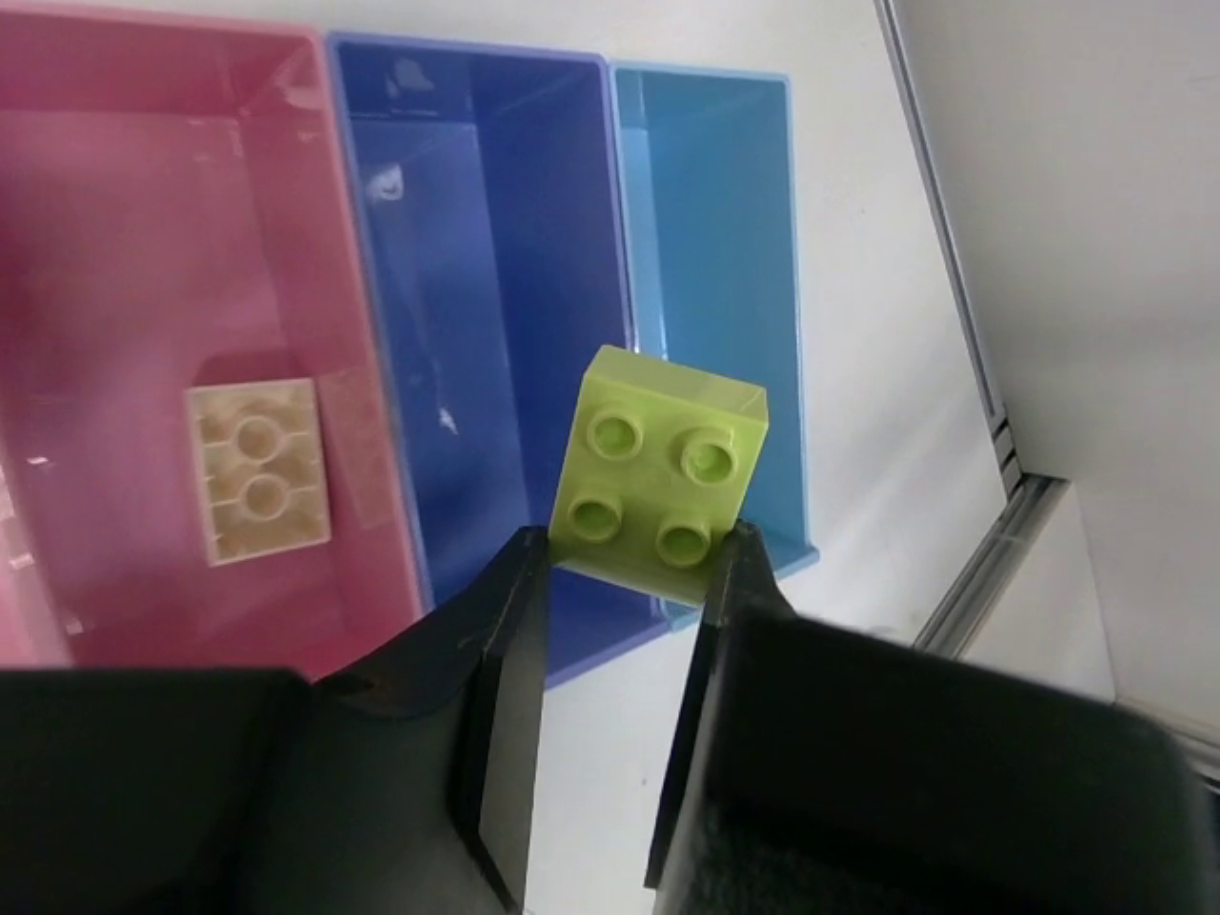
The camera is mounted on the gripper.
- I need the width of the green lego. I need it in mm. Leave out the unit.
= 32
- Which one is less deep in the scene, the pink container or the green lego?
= green lego
